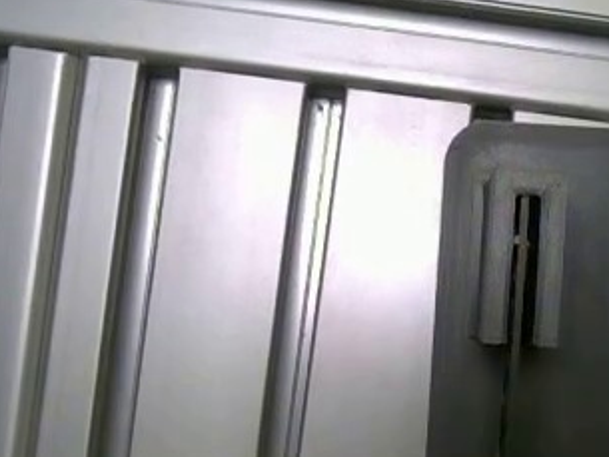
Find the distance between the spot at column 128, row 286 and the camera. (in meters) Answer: About 0.197 meters.
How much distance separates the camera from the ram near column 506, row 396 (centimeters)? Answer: It's about 17.0 centimeters away.
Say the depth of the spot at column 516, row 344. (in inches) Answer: The depth is 6.5 inches.
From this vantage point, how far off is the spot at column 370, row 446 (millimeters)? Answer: Maybe 184 millimeters.
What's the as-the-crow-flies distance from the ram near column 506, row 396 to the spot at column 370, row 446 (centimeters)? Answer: I'd say 3.6 centimeters.
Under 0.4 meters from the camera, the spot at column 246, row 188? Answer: yes
